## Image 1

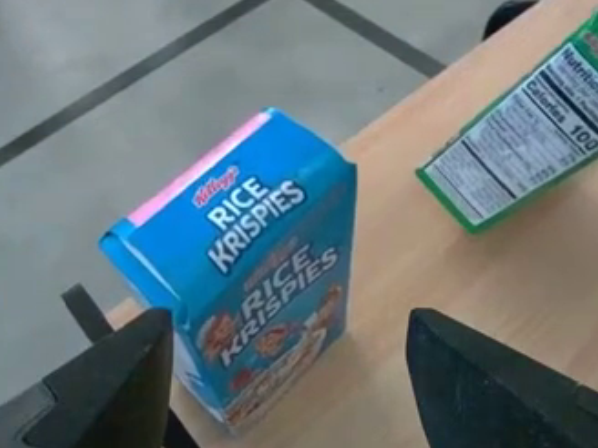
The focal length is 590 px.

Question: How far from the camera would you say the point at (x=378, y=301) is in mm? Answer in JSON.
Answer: {"result_mm": 288}

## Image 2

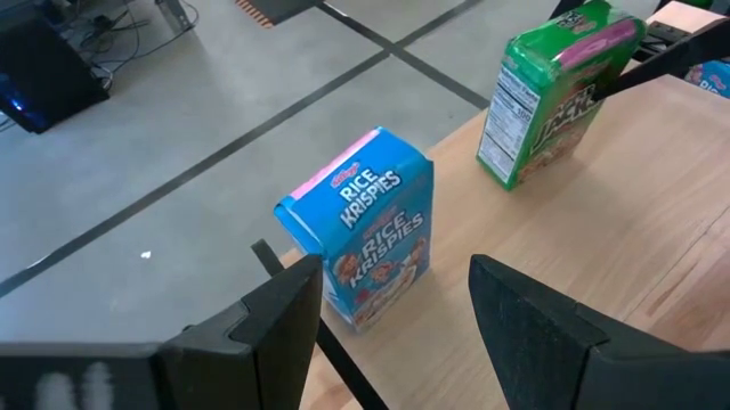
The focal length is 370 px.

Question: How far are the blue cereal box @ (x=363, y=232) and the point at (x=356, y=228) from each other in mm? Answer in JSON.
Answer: {"result_mm": 7}

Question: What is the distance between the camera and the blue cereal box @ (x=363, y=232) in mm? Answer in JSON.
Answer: {"result_mm": 169}

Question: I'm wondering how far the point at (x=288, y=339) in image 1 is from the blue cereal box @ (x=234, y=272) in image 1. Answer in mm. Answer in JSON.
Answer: {"result_mm": 68}

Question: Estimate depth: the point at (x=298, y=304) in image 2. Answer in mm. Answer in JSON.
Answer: {"result_mm": 79}

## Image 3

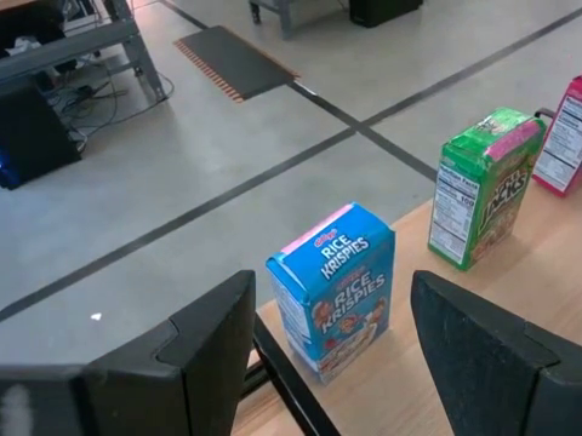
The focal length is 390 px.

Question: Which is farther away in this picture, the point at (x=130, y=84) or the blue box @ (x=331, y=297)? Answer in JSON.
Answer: {"result": "point at (x=130, y=84)"}

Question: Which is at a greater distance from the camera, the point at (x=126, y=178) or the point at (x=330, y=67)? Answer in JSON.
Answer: {"result": "point at (x=330, y=67)"}

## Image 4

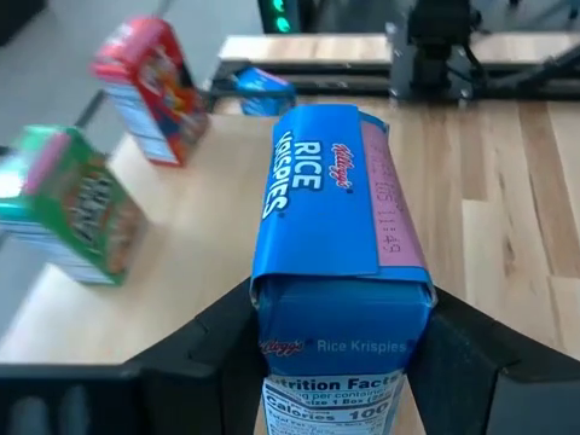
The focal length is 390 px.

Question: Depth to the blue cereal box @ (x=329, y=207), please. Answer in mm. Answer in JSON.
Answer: {"result_mm": 87}

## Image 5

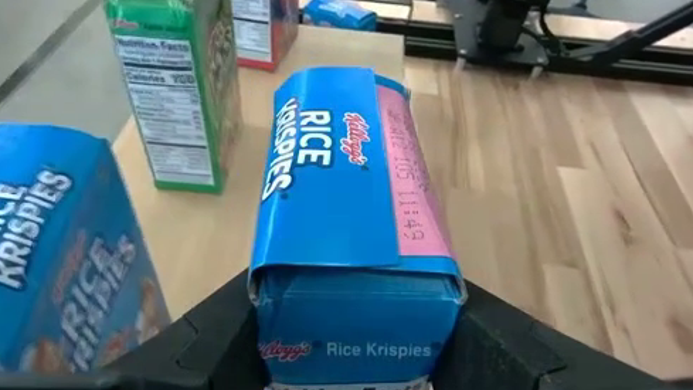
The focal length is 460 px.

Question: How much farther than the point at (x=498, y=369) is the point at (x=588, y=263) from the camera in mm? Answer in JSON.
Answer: {"result_mm": 394}

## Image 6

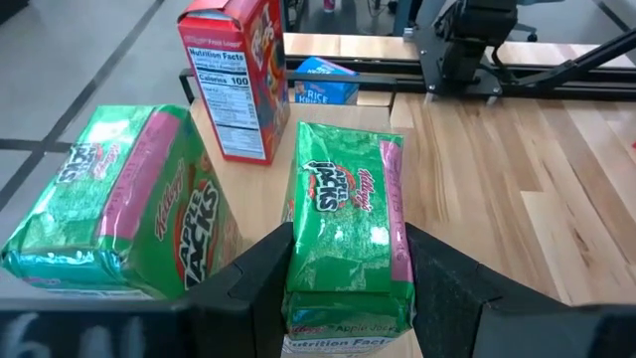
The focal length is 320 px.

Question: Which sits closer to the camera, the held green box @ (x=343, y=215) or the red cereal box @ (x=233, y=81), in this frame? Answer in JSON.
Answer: {"result": "held green box"}

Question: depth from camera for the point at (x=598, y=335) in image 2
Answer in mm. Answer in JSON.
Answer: {"result_mm": 61}

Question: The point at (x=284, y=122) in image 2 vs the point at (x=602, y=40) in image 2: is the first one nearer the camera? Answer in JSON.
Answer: {"result": false}

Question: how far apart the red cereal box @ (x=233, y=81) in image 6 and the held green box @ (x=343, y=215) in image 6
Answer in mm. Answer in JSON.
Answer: {"result_mm": 148}

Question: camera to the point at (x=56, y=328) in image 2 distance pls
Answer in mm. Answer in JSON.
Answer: {"result_mm": 1415}

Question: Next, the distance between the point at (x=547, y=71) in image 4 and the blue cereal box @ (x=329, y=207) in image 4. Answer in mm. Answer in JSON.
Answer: {"result_mm": 640}

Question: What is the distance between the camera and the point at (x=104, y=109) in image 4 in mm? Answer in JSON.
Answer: {"result_mm": 2214}

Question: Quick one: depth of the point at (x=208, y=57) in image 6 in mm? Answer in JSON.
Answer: {"result_mm": 195}

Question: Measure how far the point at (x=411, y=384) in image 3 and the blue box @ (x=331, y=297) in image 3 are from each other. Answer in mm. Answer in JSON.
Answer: {"result_mm": 117}

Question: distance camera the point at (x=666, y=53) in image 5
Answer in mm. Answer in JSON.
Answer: {"result_mm": 727}

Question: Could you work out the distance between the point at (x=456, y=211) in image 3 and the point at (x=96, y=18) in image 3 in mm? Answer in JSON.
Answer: {"result_mm": 3781}

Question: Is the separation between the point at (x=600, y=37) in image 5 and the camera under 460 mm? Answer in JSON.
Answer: {"result": false}

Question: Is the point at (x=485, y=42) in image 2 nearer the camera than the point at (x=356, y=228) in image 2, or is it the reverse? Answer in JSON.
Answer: {"result": "point at (x=356, y=228) in image 2"}

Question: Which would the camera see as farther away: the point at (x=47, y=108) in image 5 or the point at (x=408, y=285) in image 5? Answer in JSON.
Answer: {"result": "point at (x=47, y=108) in image 5"}

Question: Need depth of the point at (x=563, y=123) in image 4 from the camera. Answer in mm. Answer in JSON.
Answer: {"result_mm": 567}

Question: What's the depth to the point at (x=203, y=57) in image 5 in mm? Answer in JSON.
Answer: {"result_mm": 218}

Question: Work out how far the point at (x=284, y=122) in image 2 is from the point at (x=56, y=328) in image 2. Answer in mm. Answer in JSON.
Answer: {"result_mm": 1290}

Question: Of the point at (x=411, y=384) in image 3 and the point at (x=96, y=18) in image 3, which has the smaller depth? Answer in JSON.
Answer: {"result": "point at (x=411, y=384) in image 3"}

